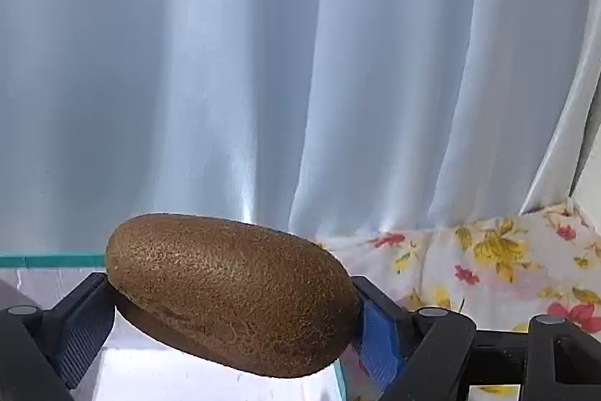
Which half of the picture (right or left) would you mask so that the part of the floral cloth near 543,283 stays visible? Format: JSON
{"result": "left"}
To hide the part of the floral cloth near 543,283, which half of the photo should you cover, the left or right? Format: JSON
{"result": "right"}
